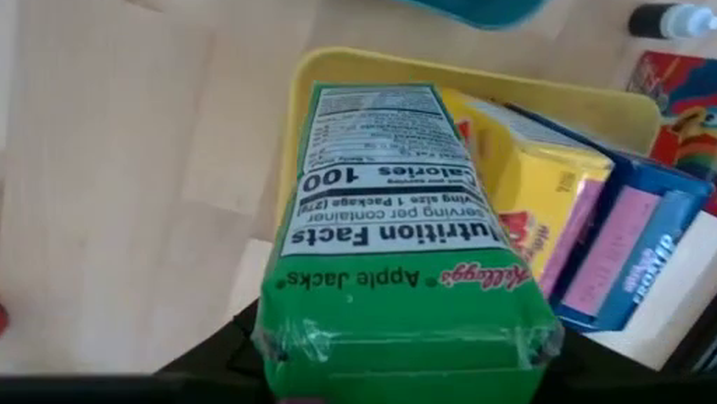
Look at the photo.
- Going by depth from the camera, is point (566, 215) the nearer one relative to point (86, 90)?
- yes
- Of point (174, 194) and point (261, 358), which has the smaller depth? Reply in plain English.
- Point (261, 358), I think.
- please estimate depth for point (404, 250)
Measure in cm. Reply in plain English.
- That's 6.7cm.
